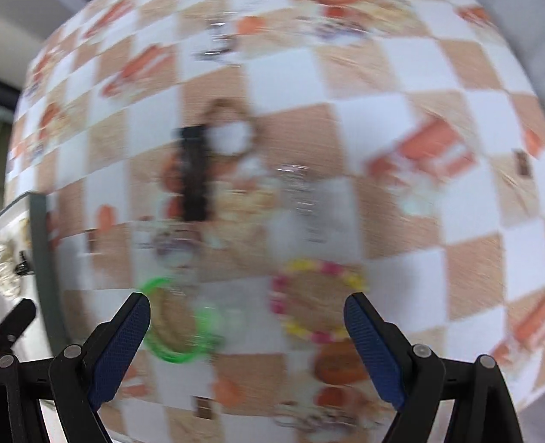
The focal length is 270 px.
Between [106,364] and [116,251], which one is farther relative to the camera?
[116,251]

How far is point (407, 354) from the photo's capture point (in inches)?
2.78

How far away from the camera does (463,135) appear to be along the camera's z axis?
174mm

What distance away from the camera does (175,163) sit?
0.719ft

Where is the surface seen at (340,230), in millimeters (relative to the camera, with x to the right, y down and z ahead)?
(50, 6, 190)

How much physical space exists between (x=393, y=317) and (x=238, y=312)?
0.121 metres

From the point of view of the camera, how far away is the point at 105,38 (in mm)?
260

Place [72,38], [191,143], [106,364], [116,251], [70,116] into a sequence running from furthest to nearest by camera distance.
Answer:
1. [72,38]
2. [70,116]
3. [116,251]
4. [191,143]
5. [106,364]

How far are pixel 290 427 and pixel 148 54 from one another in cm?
41.2

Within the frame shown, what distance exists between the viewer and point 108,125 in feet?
0.791

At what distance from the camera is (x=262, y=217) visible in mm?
201

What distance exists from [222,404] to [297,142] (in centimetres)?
23.4

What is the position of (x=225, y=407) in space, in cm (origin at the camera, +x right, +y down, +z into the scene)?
(-3.9, 16.8, 19.4)

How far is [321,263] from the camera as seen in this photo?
0.191 meters

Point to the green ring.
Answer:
(171, 323)

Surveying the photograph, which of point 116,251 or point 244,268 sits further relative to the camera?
point 116,251

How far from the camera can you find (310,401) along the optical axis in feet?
0.595

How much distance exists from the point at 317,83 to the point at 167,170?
0.151 meters
